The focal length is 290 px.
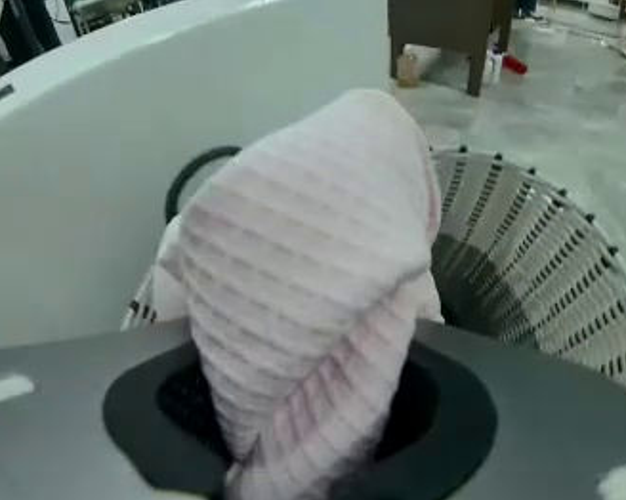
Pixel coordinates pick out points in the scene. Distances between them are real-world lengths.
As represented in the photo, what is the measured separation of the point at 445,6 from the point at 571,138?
0.738 metres

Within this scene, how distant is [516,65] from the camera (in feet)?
3.688

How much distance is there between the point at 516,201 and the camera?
289 millimetres

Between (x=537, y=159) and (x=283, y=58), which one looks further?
(x=537, y=159)

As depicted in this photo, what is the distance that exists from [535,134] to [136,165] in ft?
4.125

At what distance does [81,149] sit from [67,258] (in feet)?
0.360

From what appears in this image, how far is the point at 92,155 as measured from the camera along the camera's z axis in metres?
0.203

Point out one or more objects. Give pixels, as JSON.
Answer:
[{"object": "white slatted basket", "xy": [562, 250]}, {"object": "pale pink ribbed cloth", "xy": [300, 270]}]

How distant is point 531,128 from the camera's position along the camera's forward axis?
2.981 ft

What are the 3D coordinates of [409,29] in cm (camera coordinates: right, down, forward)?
(44.8, -94.8, 98.8)

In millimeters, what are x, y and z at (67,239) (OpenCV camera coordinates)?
(-226, 5, 225)

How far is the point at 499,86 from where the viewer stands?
3.622 ft

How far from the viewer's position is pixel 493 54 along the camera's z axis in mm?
1031

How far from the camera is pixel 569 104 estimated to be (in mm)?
962

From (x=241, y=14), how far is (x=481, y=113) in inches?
44.97

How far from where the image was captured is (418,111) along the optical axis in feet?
3.465
